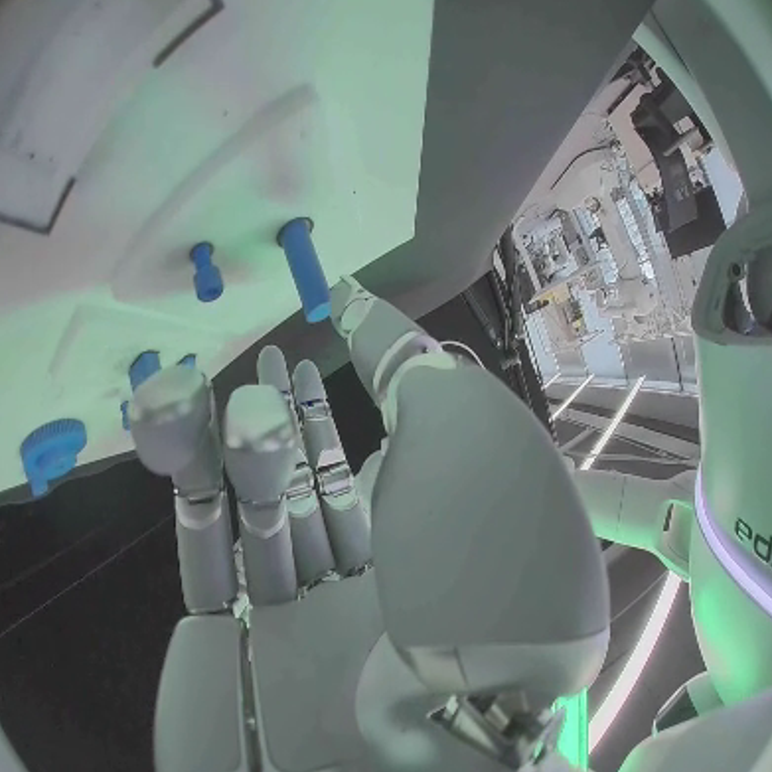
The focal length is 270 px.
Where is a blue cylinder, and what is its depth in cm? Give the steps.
Location: (295, 237)
Endpoints: (292, 222), (323, 318)
Span in the image = √((323 − 292)² + (318 − 222)²) = 101 px
Real span ≈ 4.6 cm
Distance from the camera = focal length × real span / span in the image = 270 × 4.6 / 101 = 12.3 cm
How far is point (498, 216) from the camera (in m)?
0.271
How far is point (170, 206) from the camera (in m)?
0.069
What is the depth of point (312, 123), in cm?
7.9
